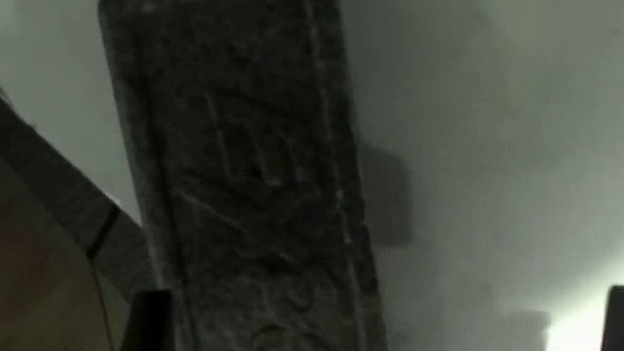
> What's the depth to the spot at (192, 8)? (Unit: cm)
15.7 centimetres
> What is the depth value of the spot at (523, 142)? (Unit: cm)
19.7 centimetres
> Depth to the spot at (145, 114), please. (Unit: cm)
15.9 centimetres
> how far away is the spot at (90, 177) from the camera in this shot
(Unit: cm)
19.1 centimetres
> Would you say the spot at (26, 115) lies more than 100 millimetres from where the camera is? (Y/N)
Y
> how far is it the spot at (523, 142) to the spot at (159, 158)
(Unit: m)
0.090 metres
